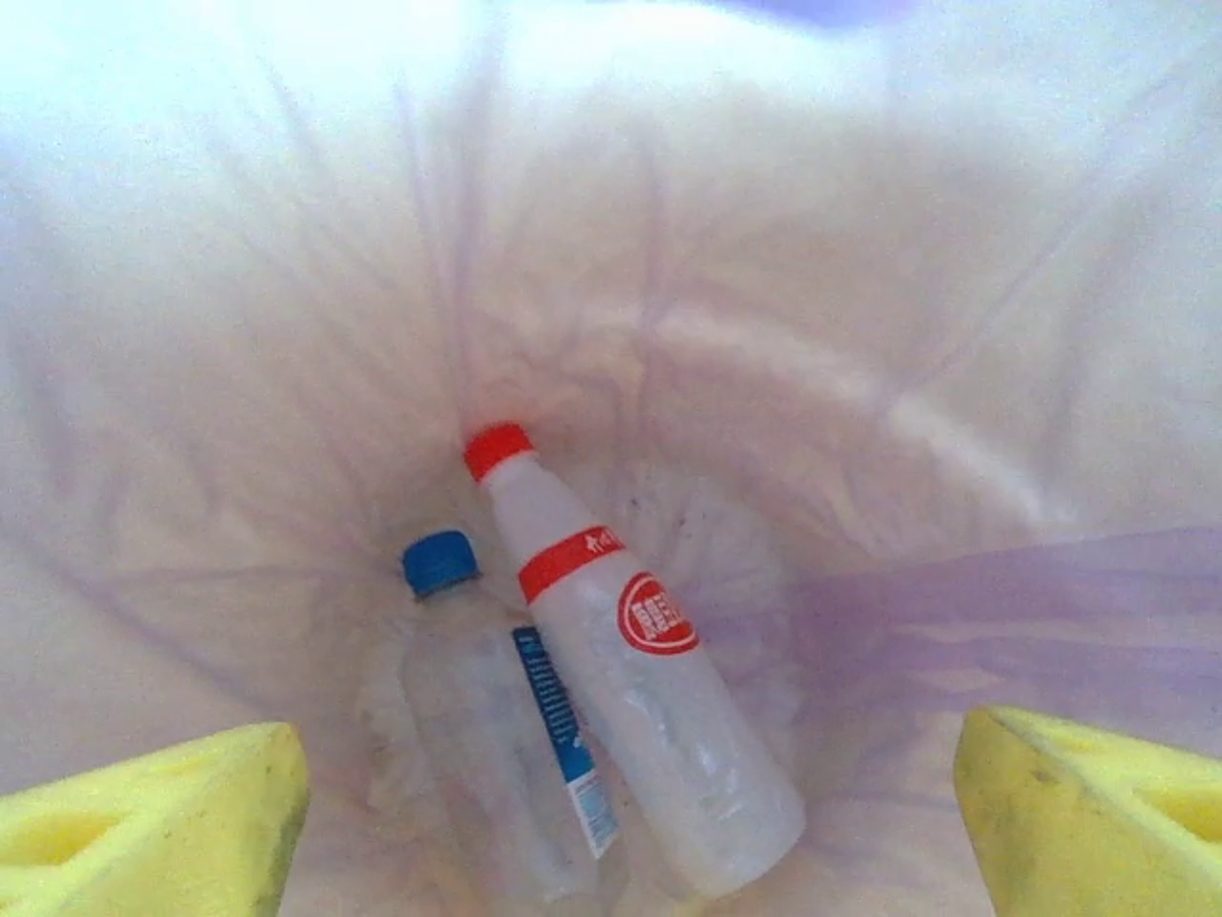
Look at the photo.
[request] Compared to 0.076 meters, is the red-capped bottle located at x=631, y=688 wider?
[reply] Nope
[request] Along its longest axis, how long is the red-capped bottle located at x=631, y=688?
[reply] Around 0.208 meters
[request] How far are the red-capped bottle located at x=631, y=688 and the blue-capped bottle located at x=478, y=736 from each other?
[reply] Around 0.067 meters
